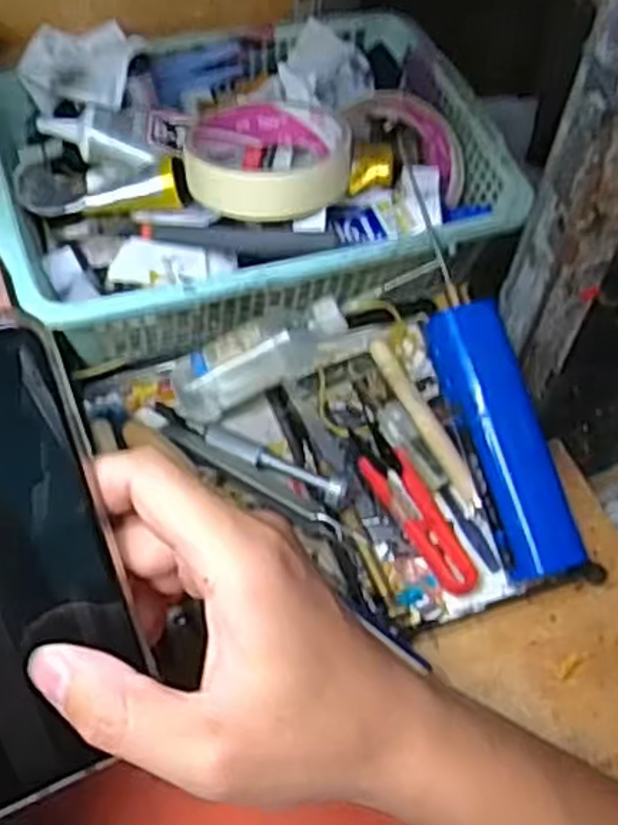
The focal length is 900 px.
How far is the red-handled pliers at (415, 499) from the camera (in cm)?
44.6
